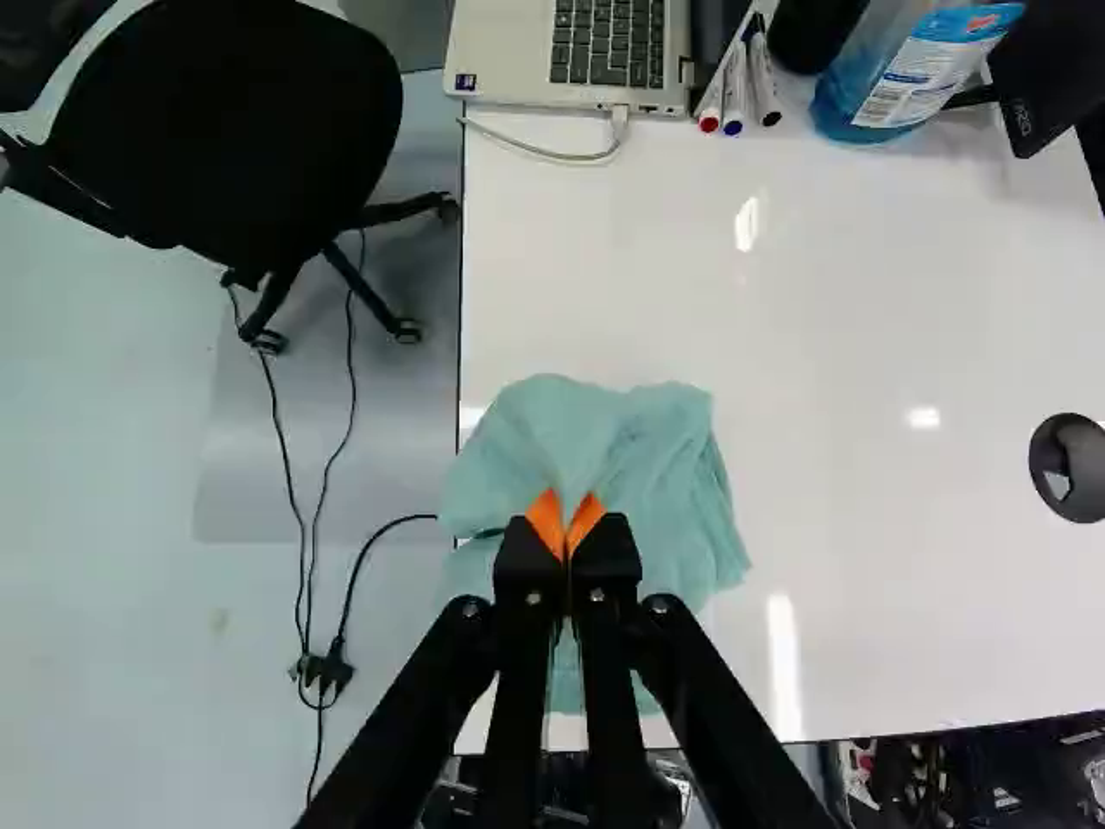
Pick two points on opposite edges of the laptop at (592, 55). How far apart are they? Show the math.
Actual span ~ 22.2 cm
Edges: (448, 53), (690, 58)
Apparent span = sqrt((690 - 448)**2 + (58 - 53)**2) = 242 px
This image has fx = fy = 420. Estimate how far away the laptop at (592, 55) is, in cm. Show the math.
Depth = focal length * actual span / apparent span = 420 * 22.2 / 242 = 38.5 cm
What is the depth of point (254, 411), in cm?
113.1
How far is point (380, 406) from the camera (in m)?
1.127
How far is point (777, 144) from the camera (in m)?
0.376
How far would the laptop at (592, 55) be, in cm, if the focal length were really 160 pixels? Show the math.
Depth = focal length * actual span / apparent span = 160 * 22.2 / 242 = 14.7 cm
